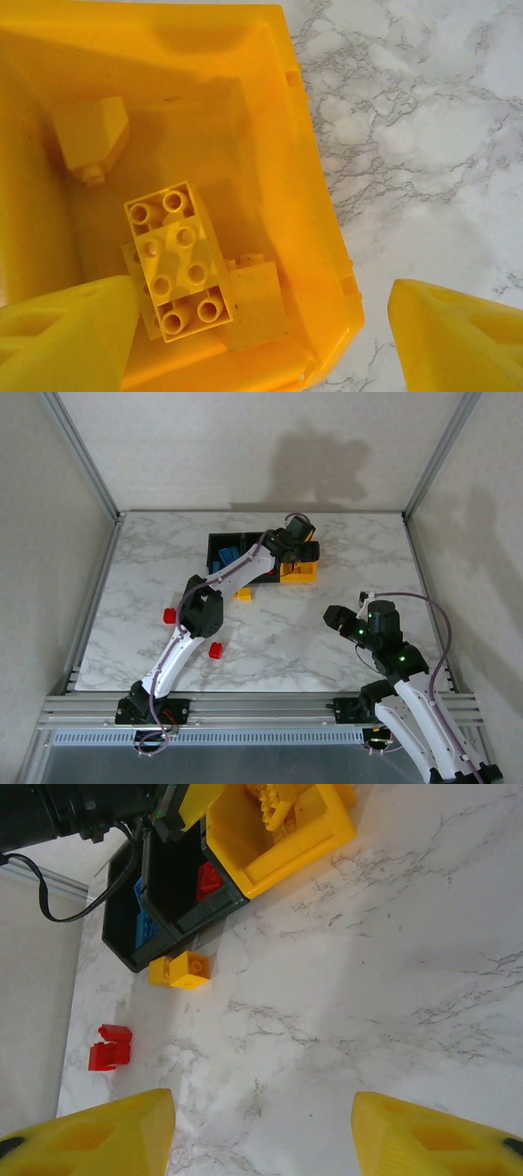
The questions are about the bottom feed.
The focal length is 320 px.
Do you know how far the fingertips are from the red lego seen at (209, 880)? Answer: 31.6 cm
